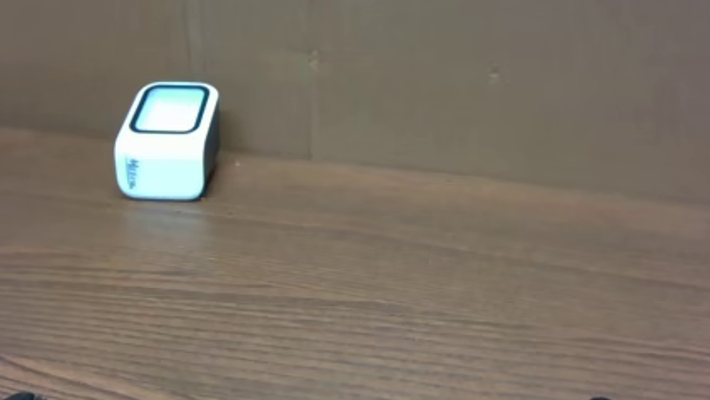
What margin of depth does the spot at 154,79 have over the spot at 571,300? Approximately 22.4 centimetres.
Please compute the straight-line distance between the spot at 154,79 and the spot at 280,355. Around 43.3 centimetres.
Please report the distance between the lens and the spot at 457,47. Approximately 56.7 centimetres.
